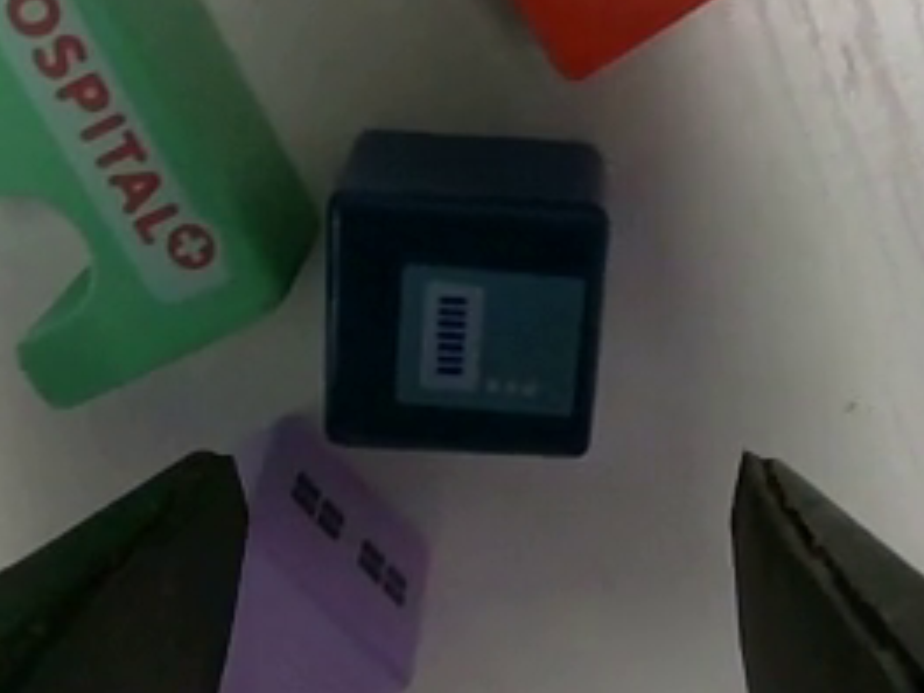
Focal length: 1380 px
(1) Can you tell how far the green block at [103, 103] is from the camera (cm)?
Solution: 13.8
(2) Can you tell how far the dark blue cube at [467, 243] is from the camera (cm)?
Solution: 14.4
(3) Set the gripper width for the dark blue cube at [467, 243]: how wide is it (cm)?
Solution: 2.9
